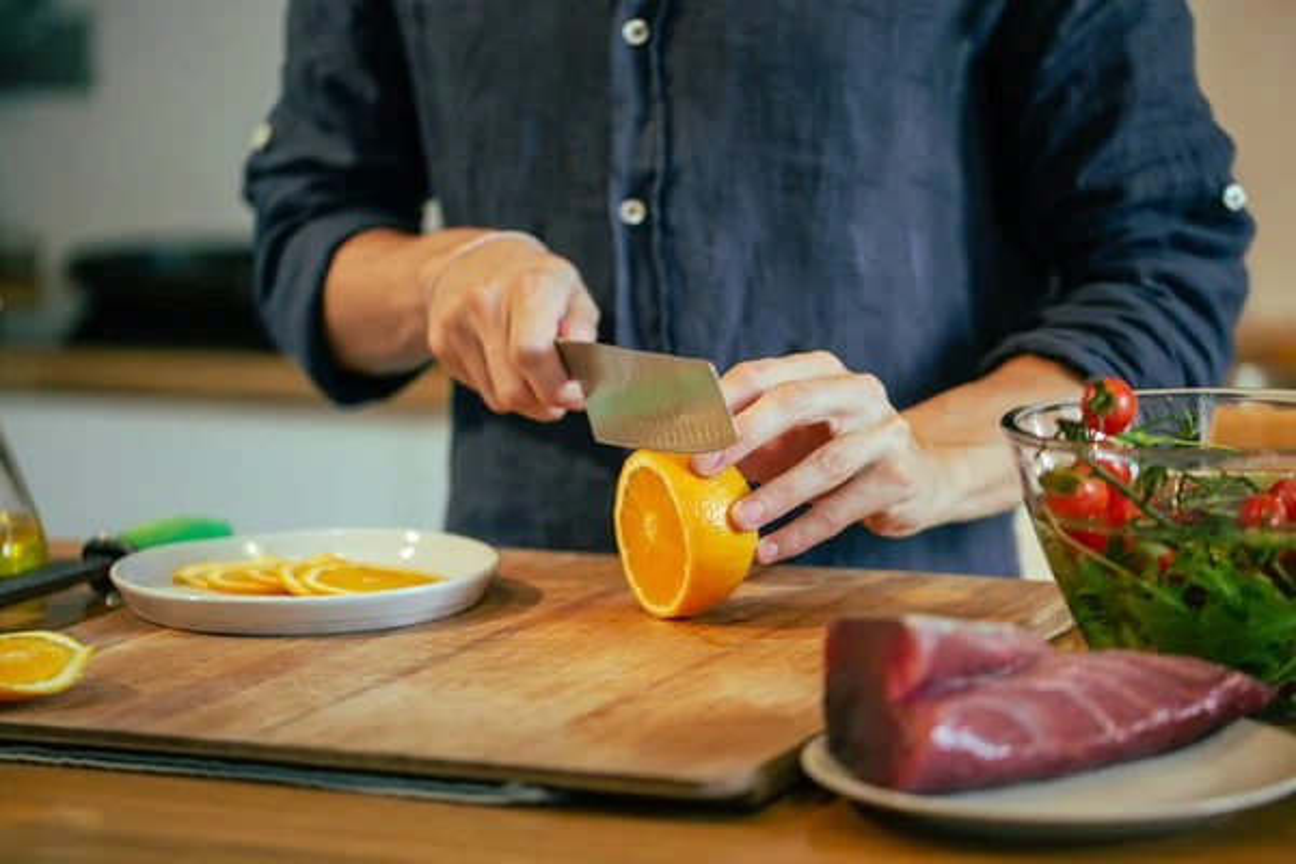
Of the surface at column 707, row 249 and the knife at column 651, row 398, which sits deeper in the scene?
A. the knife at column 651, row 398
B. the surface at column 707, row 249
B

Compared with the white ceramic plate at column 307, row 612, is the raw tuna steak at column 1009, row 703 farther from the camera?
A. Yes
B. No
B

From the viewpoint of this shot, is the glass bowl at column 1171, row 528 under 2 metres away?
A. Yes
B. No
A

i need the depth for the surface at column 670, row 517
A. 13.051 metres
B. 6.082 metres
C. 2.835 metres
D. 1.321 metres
D

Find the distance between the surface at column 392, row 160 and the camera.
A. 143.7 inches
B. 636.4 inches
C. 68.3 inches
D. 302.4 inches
C

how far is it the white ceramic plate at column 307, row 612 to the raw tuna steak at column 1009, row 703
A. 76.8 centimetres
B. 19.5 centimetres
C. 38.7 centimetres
C

